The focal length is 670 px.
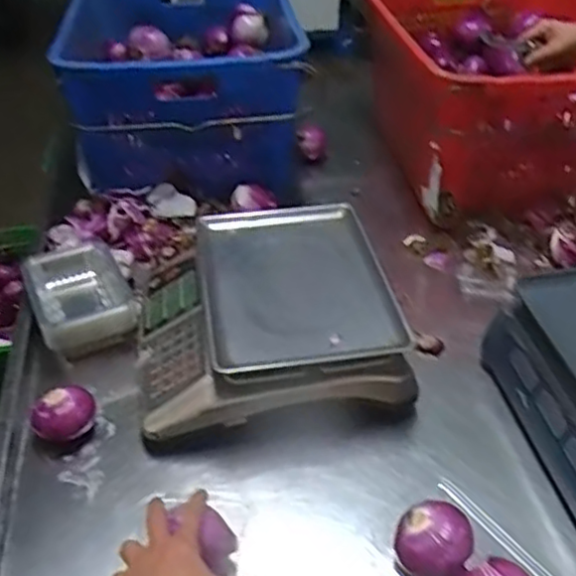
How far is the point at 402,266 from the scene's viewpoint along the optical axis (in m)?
1.196

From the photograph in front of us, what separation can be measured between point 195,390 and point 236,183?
0.558 metres

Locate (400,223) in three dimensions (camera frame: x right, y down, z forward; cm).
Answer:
(21.6, -12.3, 128.5)

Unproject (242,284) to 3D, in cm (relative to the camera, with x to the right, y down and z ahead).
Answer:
(-6.2, -0.5, 91.5)

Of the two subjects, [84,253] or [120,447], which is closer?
[120,447]

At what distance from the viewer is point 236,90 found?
3.768ft

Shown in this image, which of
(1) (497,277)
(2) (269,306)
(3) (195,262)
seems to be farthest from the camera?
(1) (497,277)

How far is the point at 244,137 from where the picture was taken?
119.5 cm

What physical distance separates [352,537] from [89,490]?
0.994 ft

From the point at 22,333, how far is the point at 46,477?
0.226 m

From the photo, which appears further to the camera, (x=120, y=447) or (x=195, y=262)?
(x=195, y=262)

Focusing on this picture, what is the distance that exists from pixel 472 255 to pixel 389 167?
36.1 cm

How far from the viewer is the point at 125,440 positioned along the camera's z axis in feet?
2.726

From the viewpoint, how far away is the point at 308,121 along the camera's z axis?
1.388 m

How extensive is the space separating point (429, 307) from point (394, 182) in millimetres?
348

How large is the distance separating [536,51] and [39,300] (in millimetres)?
882

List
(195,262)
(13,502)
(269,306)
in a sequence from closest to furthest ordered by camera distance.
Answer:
(13,502), (269,306), (195,262)

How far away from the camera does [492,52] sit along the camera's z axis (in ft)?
4.414

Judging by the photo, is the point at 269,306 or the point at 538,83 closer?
the point at 269,306

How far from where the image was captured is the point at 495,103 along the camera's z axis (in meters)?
1.049

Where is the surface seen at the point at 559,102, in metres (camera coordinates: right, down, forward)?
(0.439, -0.299, 1.083)

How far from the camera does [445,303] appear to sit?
3.555 ft

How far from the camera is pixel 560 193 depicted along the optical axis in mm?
1151
